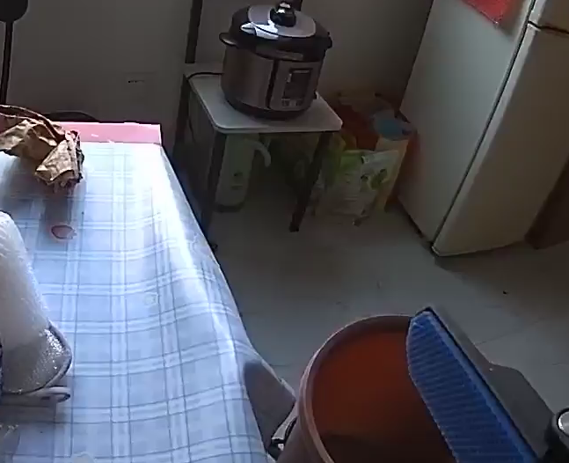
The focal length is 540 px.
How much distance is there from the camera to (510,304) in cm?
179.4

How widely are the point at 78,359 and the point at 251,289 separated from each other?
3.663ft

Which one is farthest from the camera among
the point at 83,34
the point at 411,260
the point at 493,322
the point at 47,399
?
the point at 411,260

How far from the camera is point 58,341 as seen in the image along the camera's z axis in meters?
0.476

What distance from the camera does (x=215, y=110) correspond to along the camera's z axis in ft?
4.794

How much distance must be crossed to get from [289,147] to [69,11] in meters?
0.857

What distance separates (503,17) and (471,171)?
1.596 ft

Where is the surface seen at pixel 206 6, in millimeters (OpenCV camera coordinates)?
(-229, -691, 1558)

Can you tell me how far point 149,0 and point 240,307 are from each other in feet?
3.101

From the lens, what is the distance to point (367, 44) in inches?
74.04

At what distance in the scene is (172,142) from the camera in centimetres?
185.3

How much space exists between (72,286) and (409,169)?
1.589m

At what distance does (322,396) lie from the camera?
0.662 meters

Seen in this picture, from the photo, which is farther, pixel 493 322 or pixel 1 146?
pixel 493 322

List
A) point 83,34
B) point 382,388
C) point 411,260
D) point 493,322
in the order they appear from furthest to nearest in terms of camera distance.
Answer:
point 411,260 → point 493,322 → point 83,34 → point 382,388

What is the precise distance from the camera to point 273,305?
1573 millimetres

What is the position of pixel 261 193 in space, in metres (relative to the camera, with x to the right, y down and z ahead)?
(-0.082, -0.136, 1.937)

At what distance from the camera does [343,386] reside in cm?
67.9

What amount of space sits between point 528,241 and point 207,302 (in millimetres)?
1873

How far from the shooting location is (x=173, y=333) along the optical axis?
518 mm

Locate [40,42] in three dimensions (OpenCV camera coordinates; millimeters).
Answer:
(-715, -553, 1413)

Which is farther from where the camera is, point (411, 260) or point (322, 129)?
point (411, 260)

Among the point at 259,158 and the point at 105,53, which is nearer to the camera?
the point at 105,53
